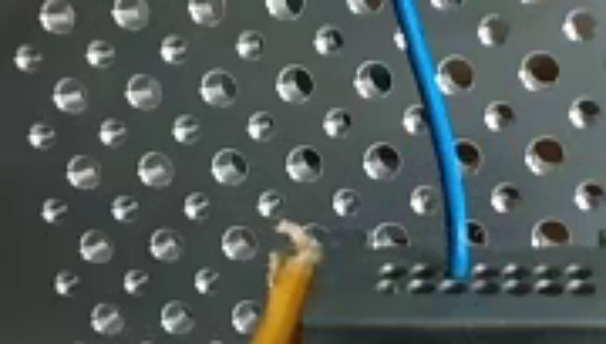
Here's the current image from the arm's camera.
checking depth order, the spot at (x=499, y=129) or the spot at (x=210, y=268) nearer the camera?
spot at (x=499, y=129)
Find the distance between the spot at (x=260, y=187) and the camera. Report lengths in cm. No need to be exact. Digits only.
26
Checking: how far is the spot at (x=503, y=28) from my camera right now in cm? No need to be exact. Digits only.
23
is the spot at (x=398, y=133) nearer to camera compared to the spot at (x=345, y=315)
no
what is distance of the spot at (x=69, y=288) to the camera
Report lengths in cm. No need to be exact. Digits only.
29
